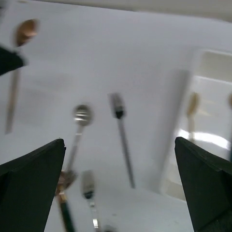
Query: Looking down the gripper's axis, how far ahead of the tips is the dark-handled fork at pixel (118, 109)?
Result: 22.0 centimetres
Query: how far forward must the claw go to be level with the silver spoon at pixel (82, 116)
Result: 20.6 centimetres
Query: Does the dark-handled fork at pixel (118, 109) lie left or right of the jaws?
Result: left
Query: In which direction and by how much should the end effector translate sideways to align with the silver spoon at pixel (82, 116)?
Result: 9.5 centimetres left
